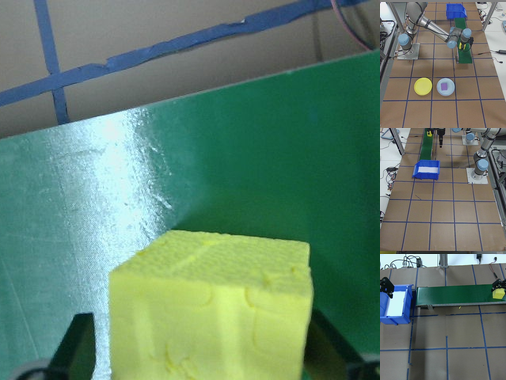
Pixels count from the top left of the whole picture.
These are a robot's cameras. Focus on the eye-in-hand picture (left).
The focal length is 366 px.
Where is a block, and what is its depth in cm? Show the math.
Pixel: (218, 312)
Opposite edges: (109, 305), (312, 305)
Size in pixels = 312 - 109 = 203 px
Actual size ≈ 6.3 cm
Depth = focal length × actual size / size in pixels = 366 × 6.3 / 203 = 11.4 cm
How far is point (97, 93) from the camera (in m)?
0.241
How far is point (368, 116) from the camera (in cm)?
13.2
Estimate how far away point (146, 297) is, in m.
0.116
